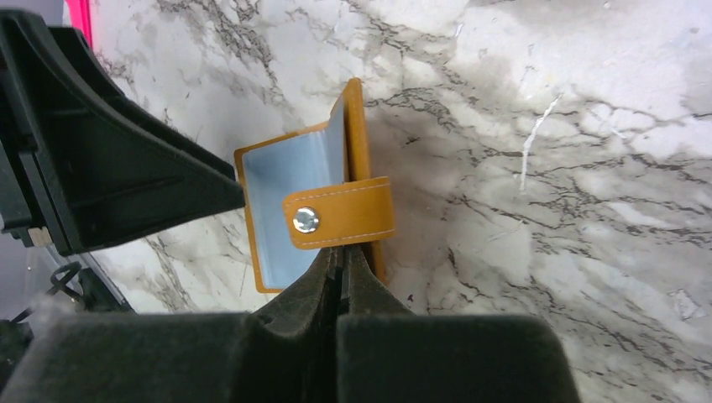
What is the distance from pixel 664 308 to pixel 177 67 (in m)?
0.351

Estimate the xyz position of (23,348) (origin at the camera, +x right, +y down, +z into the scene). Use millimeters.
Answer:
(-297, 129, 320)

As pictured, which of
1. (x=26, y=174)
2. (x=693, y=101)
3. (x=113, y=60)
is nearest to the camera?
(x=693, y=101)

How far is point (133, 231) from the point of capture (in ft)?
0.592

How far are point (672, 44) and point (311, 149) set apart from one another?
0.172 metres

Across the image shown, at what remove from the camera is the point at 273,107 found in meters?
0.244

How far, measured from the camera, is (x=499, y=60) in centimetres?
16.4

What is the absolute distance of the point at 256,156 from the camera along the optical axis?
0.822 ft

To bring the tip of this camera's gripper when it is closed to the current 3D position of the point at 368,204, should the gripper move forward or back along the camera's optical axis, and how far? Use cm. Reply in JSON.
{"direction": "back", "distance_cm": 2.1}

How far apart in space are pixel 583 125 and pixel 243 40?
219 mm

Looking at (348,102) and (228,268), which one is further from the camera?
(228,268)

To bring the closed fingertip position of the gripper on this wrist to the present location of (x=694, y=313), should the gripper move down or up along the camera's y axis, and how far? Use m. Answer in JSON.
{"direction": "down", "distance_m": 0.022}

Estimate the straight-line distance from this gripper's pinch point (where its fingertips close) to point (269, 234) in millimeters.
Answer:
108

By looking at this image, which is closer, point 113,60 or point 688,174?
point 688,174

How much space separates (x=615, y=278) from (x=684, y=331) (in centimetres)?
2.8

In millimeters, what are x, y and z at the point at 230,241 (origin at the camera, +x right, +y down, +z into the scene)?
(-99, 29, 283)

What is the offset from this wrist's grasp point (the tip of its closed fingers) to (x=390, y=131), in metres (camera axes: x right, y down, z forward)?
(0.023, -0.058, 0.048)

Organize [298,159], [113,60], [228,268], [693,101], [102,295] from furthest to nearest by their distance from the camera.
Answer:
[102,295] → [113,60] → [228,268] → [298,159] → [693,101]

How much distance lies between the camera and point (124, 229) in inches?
7.05

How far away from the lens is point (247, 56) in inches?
10.02

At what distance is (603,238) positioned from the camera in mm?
148

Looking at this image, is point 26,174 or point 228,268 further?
point 228,268

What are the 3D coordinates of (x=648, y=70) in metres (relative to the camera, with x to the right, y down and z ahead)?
(0.109, -0.050, 0.135)

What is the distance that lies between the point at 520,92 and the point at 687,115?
2.31 inches

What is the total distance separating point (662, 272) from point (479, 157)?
0.084 meters

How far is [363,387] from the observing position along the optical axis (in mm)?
30

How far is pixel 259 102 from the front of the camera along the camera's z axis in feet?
0.826
